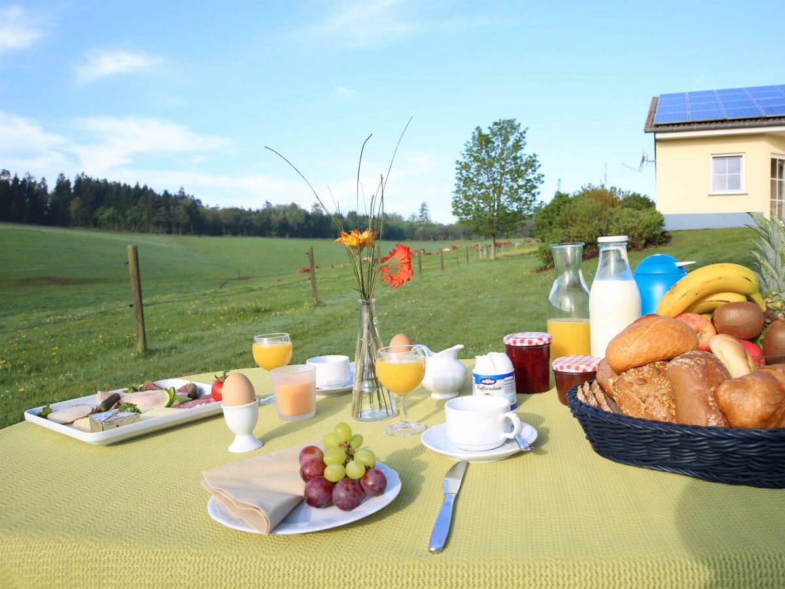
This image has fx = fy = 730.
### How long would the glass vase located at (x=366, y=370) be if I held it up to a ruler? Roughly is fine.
195 millimeters

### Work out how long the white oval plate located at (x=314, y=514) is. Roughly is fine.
191 millimeters

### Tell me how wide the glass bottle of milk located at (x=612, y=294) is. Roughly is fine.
82 millimeters

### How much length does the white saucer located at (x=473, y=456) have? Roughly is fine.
139 millimeters

